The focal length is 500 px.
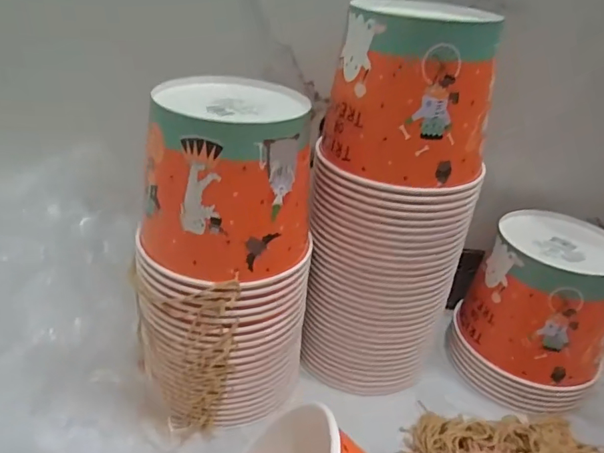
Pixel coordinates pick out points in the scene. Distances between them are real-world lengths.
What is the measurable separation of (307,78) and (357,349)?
299mm

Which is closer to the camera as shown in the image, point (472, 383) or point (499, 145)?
point (472, 383)

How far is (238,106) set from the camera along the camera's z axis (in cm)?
43.0

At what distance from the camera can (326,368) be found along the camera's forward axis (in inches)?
21.03

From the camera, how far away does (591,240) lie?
1.758ft

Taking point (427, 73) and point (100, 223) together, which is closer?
point (427, 73)

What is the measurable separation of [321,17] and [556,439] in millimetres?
473

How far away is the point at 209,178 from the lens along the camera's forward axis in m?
0.372

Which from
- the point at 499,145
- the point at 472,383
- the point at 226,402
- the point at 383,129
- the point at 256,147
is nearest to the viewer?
the point at 256,147

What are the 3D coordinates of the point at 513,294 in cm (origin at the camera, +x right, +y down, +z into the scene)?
(21.6, 7.0, 50.6)

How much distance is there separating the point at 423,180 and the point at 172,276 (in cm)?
22.4

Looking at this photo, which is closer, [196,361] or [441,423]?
[196,361]

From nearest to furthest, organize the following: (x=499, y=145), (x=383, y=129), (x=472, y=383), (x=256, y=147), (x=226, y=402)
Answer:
(x=256, y=147) < (x=383, y=129) < (x=226, y=402) < (x=472, y=383) < (x=499, y=145)

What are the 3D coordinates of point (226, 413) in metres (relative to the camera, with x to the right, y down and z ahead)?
(-0.072, 0.178, 0.473)

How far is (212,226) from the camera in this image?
1.269 feet

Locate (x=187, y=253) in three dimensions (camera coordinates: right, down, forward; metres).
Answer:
(-0.092, 0.022, 0.400)

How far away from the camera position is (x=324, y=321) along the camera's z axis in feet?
1.700

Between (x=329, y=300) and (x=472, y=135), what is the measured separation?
210 mm

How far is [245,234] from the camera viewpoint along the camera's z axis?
1.292ft

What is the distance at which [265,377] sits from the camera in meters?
0.485

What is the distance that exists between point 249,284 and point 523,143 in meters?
0.468

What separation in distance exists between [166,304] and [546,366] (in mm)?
386

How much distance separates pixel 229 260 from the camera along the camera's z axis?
0.400 meters
